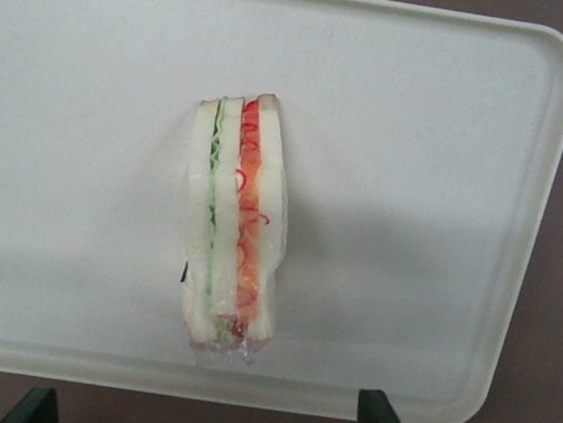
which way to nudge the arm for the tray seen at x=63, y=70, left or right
Left
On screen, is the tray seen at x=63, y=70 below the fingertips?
No
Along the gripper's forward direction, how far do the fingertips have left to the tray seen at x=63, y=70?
161 mm
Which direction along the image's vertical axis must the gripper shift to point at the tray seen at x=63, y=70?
Up
